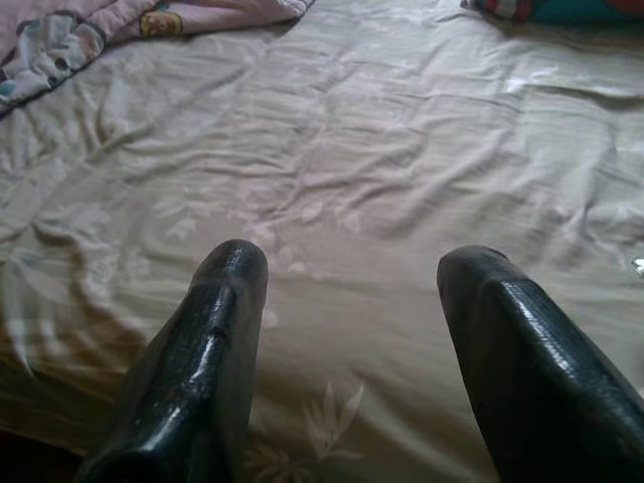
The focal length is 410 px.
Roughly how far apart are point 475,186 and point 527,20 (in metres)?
0.58

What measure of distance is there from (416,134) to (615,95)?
380 mm

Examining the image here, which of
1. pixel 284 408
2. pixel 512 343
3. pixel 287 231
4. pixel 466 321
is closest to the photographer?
pixel 512 343

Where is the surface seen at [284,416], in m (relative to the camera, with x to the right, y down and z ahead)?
(-0.029, 0.141, 0.324)

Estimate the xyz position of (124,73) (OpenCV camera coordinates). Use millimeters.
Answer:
(-305, -259, 629)

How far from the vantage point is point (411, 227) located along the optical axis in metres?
0.44

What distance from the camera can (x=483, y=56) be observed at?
74.4 cm

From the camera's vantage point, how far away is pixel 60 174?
0.46 meters

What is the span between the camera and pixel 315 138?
1.796 ft

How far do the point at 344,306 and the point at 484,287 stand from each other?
29.4 centimetres

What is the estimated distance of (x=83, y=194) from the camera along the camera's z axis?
1.452 ft

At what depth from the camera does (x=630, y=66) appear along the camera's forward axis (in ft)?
2.42

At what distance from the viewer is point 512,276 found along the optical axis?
0.08 m

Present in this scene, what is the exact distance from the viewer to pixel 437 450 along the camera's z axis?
308 millimetres

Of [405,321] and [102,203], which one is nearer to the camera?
[405,321]

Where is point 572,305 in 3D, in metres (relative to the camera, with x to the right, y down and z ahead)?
(0.237, 0.061, 0.374)

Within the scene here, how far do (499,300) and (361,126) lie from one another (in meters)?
0.53

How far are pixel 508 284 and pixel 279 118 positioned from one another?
1.779ft

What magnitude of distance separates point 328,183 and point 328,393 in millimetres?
247

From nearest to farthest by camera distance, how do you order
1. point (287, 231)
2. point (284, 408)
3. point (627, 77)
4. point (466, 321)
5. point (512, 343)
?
point (512, 343) < point (466, 321) < point (284, 408) < point (287, 231) < point (627, 77)

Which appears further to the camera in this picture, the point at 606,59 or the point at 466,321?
the point at 606,59

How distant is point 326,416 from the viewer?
320mm
